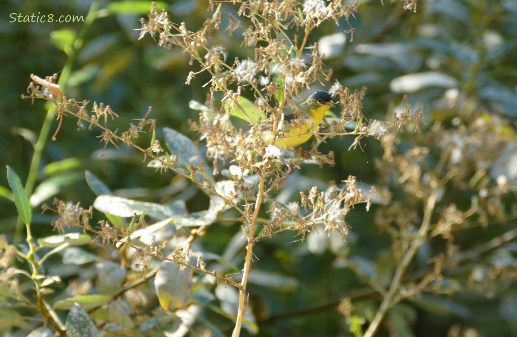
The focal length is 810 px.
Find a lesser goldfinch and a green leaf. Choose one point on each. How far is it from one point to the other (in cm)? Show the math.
Lesser goldfinch: at (305, 119), depth ≈ 73.8 cm
Green leaf: at (131, 207), depth ≈ 83.5 cm
Offset in the image plane ≈ 19.3 cm
Depth offset = 83.5 − 73.8 = 9.7 cm
Distance = √(offset in the image plane² + depth offset²) = √(19.3² + 9.7²) = 21.6 cm
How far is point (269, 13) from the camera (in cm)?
69.5
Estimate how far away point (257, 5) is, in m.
0.696
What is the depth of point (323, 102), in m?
0.885
